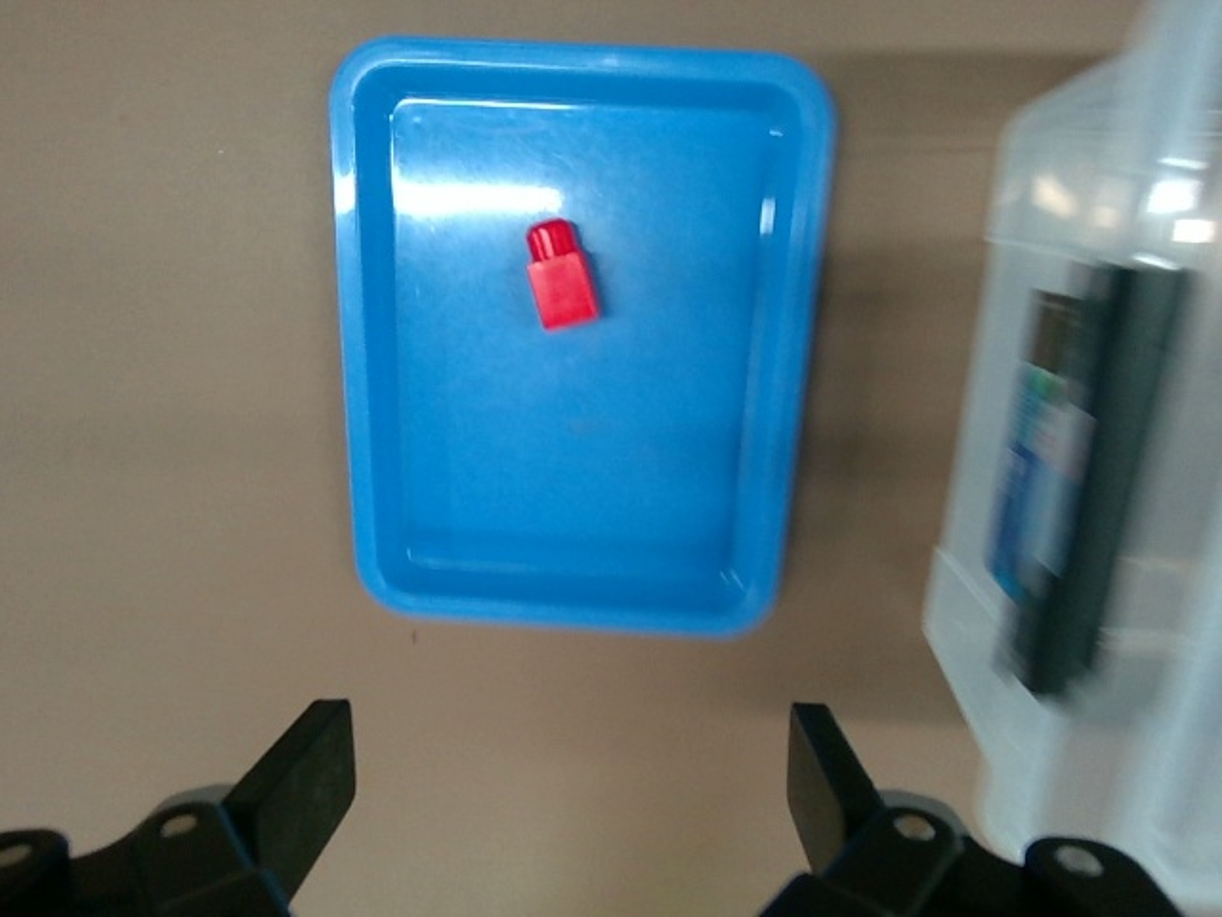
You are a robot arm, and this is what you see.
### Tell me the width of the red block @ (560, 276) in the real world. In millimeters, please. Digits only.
34

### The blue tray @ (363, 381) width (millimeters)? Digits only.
269

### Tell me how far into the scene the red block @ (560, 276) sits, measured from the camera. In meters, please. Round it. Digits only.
0.41

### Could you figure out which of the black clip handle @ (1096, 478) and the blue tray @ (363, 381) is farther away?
blue tray

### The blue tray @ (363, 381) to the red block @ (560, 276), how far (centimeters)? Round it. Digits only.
13

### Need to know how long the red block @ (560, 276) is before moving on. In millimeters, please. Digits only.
57

